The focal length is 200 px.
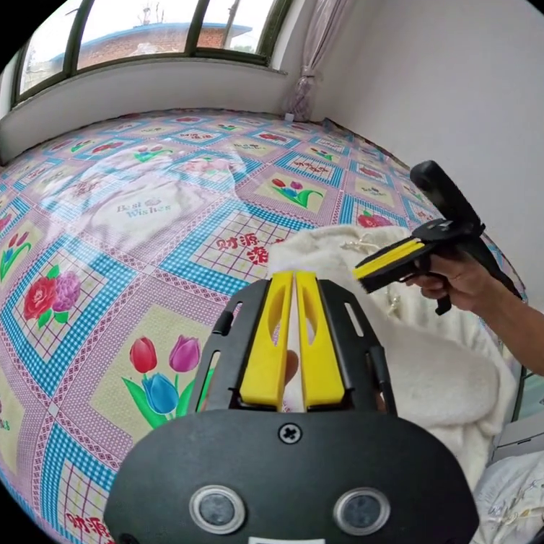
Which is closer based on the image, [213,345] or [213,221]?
[213,345]

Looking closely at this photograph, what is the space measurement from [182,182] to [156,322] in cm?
35.8

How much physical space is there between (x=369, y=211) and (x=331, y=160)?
40.1cm

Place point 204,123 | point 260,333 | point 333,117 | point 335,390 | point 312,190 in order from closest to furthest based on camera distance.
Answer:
point 335,390 < point 260,333 < point 312,190 < point 204,123 < point 333,117

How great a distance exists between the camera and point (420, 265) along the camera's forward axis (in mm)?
161

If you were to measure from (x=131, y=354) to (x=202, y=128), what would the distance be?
38.85 inches

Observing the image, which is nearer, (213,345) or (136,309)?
(213,345)

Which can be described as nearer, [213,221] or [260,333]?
[260,333]

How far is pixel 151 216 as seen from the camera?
1.166ft

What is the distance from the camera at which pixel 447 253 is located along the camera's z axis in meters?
0.154

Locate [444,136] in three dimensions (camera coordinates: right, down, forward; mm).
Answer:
(1046, -882, 802)

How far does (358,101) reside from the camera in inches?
46.84

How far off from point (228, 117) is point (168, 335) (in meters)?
1.276

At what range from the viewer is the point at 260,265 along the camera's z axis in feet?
1.079

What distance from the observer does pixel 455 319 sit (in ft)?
0.914

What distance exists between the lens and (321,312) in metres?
0.092

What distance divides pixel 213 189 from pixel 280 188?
0.172m

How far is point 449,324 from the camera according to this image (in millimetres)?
272

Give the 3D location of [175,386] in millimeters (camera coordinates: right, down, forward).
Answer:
(-110, 124, 192)

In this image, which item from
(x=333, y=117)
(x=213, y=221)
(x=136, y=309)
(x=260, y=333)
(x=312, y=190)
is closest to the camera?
(x=260, y=333)

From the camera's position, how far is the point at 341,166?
2.531 ft

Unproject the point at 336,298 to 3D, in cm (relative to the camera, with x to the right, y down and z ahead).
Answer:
(3.2, 1.3, 9.8)

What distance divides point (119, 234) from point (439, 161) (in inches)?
62.98
